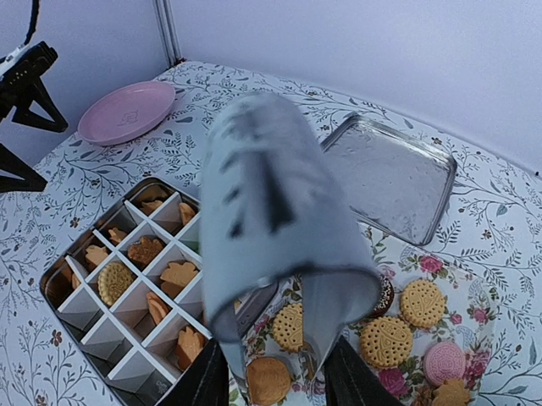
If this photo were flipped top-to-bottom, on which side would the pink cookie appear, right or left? right
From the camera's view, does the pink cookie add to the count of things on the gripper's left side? no
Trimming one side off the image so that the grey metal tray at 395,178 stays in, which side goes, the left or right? left
